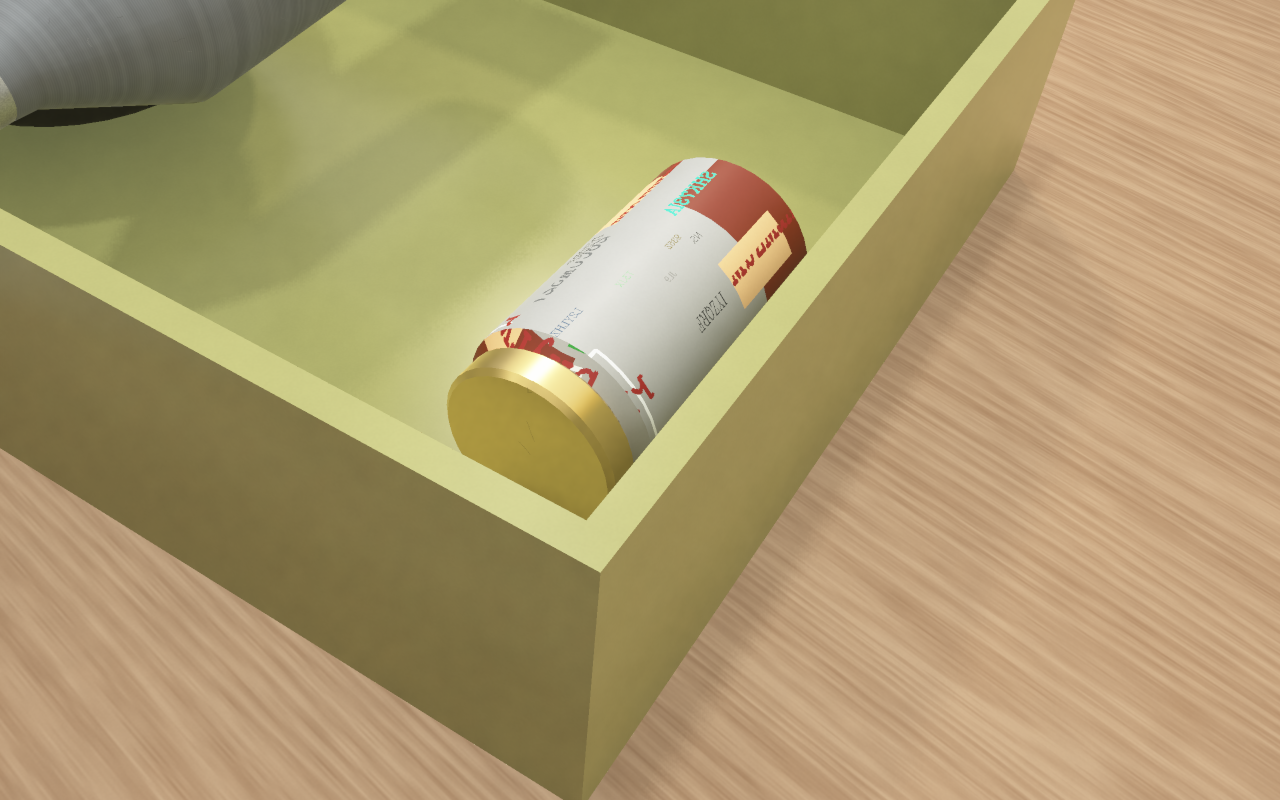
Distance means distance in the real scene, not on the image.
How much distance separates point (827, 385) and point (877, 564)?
0.224ft

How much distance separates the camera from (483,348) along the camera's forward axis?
1.309 ft

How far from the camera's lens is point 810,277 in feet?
1.114

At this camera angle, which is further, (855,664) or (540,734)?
(855,664)

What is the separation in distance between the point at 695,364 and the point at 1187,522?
200 mm

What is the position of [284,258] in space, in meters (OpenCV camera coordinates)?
(-0.152, -0.060, 0.506)

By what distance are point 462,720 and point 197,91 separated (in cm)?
24.0

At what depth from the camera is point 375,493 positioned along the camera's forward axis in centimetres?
29.7

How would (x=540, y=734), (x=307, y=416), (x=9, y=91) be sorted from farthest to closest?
(x=9, y=91) → (x=540, y=734) → (x=307, y=416)

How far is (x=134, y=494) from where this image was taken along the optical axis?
385 mm

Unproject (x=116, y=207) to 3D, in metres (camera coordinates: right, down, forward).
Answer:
(-0.230, -0.085, 0.522)

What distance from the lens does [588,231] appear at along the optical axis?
1.752 ft

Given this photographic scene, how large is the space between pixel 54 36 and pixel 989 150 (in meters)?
0.355

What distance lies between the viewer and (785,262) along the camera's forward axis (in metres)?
0.445

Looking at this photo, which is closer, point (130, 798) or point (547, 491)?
point (130, 798)

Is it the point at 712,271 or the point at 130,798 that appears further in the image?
the point at 712,271

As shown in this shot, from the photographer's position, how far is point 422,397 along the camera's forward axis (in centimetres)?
45.6

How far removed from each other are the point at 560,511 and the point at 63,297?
15.7 cm

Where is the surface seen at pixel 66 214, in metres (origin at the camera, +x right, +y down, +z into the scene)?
(-0.249, -0.081, 0.516)

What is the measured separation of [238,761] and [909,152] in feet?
0.926

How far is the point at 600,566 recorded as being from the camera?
0.868 feet

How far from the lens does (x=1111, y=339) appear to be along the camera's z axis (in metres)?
0.513

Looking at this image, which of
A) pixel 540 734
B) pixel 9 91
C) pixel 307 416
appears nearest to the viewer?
pixel 307 416
